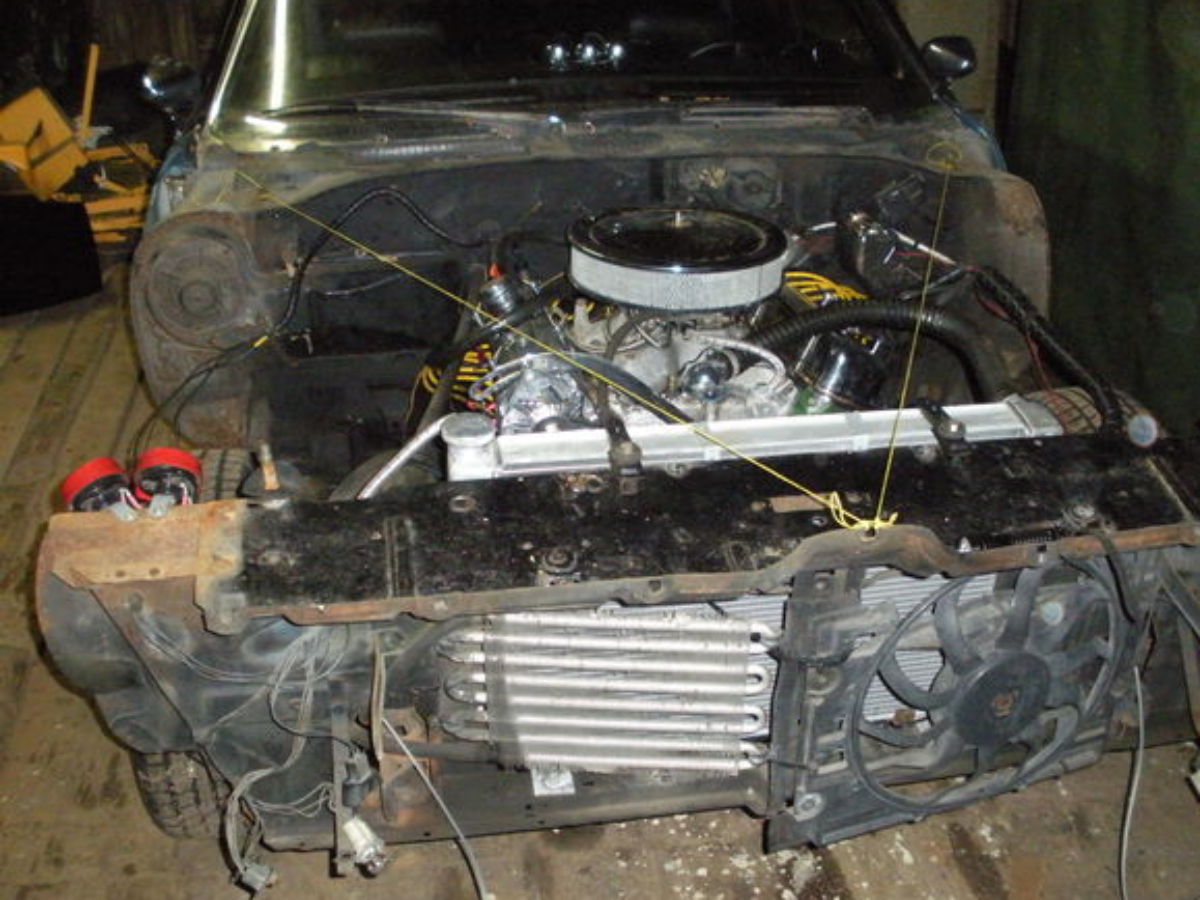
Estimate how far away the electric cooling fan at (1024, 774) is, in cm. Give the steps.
Endpoints: (1122, 568), (903, 819)
Physical size ≈ 39.9 cm
Apparent size = √((1122 − 903)² + (819 − 568)²) = 333 px
Focal length ≈ 1380 px
Distance from the camera = focal length × physical size / apparent size = 1380 × 39.9 / 333 = 165.4 cm
